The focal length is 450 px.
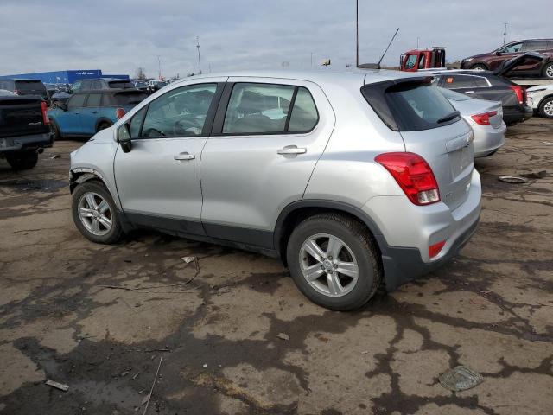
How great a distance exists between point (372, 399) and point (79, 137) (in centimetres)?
1314

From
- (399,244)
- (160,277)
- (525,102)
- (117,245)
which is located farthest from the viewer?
(525,102)

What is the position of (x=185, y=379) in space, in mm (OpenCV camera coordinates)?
(-543, 1026, 2668)

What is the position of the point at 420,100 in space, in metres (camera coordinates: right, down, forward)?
(1.08, -0.80, 3.37)

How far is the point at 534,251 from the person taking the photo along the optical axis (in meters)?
4.34

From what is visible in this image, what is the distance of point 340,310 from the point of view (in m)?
3.34

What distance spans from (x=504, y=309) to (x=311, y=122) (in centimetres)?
198

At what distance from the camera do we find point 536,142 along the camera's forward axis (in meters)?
10.6

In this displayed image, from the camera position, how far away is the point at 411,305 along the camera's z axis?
344 centimetres

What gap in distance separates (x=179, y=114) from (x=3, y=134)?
5.29m

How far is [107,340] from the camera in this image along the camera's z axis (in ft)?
10.2

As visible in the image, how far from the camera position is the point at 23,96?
320 inches

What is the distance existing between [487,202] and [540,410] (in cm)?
409

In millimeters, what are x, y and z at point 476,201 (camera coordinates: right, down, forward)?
(1576, -44, 3531)

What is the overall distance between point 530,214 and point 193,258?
405 cm

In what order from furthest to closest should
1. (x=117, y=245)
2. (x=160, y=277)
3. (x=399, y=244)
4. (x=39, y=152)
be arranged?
(x=39, y=152)
(x=117, y=245)
(x=160, y=277)
(x=399, y=244)

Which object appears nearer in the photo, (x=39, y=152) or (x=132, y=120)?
(x=132, y=120)

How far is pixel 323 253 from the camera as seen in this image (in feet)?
10.7

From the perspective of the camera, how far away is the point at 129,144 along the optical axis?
4.22 metres

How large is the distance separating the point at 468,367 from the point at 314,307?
1.16 metres

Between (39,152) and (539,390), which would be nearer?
(539,390)

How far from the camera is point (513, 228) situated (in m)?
4.98

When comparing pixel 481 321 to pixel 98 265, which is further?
pixel 98 265
